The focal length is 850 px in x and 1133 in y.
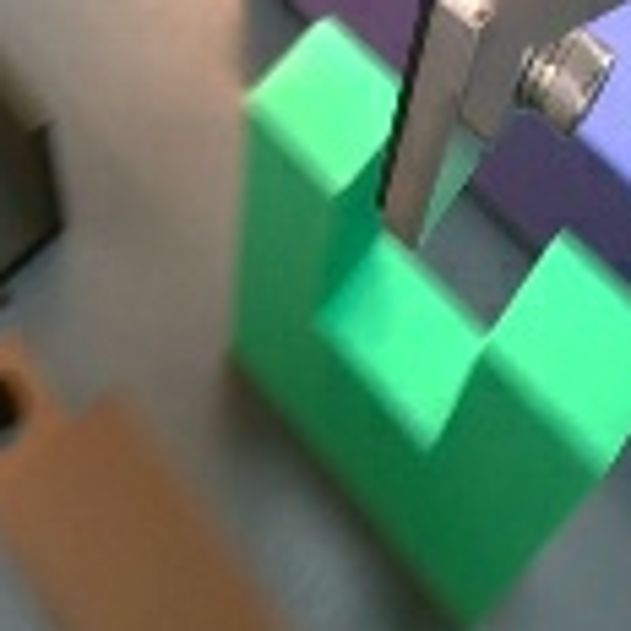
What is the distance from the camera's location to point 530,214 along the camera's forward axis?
0.31 meters

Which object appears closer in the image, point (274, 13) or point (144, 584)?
point (144, 584)

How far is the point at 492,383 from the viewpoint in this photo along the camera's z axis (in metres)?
0.20

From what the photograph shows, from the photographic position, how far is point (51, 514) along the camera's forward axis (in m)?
0.16

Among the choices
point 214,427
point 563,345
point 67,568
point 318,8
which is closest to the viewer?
point 67,568

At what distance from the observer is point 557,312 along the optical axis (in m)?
0.20

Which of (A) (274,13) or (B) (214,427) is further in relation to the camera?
(A) (274,13)

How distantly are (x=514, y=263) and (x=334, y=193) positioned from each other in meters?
0.14

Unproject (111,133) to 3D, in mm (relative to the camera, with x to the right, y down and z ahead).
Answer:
(-78, -52, 317)

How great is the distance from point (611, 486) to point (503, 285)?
0.06 meters

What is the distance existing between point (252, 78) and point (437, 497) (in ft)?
0.50

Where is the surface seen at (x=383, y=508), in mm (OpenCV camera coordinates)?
(19, 43, 270)

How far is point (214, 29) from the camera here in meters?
0.34

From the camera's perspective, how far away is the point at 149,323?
29.1 cm

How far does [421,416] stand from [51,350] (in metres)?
0.13

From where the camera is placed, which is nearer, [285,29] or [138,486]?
[138,486]

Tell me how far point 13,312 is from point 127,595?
0.15 m

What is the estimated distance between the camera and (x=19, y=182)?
0.953ft

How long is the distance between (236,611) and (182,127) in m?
0.19

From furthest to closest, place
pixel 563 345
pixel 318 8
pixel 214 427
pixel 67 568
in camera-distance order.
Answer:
pixel 318 8, pixel 214 427, pixel 563 345, pixel 67 568

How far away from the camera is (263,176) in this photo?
21.8cm

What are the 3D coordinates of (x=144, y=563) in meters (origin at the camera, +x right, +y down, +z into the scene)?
(-0.033, 0.035, 0.163)

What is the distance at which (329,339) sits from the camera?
24.0 cm
